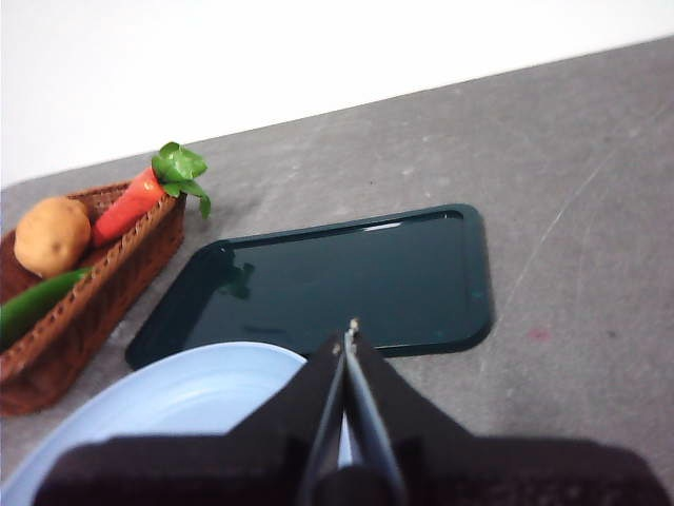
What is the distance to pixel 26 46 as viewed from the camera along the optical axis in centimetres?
76.5

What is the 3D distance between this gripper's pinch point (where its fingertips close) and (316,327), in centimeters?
19.7

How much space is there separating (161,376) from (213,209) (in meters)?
0.28

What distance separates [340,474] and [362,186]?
437mm

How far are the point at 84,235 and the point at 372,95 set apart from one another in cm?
44.6

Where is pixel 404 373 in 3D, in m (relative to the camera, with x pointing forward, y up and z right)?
(0.277, -0.071, 0.035)

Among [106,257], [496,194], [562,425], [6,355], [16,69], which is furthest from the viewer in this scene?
[16,69]

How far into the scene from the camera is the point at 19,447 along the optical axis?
316 mm

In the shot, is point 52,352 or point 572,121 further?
point 572,121

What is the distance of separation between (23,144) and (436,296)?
88.8 centimetres

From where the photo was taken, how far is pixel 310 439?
7.7 cm

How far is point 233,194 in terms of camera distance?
57.9 cm

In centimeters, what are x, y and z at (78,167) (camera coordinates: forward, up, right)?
(88.7, 15.7, -49.6)

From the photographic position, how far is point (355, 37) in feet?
2.23

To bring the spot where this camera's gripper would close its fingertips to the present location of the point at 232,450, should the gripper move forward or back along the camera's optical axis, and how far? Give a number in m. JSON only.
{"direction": "back", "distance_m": 0.078}

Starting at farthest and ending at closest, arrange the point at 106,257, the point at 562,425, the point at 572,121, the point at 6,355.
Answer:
the point at 572,121 → the point at 106,257 → the point at 6,355 → the point at 562,425

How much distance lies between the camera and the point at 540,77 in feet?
1.99

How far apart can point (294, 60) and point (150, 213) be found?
0.39 meters

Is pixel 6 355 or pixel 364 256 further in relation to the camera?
pixel 364 256

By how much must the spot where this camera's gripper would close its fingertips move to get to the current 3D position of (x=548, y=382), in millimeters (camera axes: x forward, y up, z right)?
(113, -42, 105)

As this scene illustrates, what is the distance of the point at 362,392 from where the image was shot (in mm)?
96

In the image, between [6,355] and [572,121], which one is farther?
[572,121]

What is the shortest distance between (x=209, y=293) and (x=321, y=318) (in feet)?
0.39

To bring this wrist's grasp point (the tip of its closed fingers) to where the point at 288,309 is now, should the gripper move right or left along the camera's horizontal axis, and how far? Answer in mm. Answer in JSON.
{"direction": "left", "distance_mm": 42}

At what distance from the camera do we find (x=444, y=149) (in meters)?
0.52

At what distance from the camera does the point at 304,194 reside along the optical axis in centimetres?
52.1

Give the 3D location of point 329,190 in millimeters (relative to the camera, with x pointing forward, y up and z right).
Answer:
(511, 66, -18)
